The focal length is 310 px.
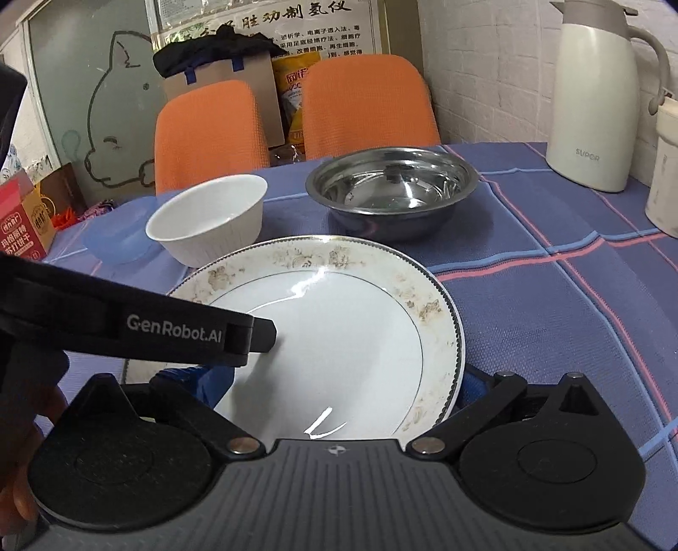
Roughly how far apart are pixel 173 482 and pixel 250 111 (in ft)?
2.768

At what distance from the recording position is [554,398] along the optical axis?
6.8cm

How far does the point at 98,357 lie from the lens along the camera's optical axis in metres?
0.189

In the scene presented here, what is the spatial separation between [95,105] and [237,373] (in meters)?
1.680

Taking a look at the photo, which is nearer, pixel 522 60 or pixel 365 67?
pixel 522 60

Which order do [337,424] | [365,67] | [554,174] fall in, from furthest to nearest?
1. [365,67]
2. [554,174]
3. [337,424]

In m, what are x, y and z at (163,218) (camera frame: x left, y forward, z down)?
(0.166, 0.263, -0.055)

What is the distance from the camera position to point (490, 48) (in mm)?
576

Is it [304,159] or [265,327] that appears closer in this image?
[265,327]

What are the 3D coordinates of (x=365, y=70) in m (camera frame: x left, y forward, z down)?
(-0.072, 0.733, -0.563)

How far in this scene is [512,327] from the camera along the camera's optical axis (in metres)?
0.167

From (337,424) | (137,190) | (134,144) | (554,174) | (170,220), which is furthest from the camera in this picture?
(137,190)

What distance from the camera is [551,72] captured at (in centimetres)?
40.4

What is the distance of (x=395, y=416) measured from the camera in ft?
0.386

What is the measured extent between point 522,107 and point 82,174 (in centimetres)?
192.3

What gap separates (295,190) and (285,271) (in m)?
0.190

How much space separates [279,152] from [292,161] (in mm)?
58

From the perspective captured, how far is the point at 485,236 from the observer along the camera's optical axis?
0.240 metres

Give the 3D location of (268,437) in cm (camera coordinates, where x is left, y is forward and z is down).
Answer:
(3.0, 12.1, 6.9)

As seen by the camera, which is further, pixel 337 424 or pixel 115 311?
pixel 337 424

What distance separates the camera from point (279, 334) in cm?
16.2

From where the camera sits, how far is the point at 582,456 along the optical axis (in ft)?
0.136

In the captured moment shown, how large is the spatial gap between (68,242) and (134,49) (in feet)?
3.832
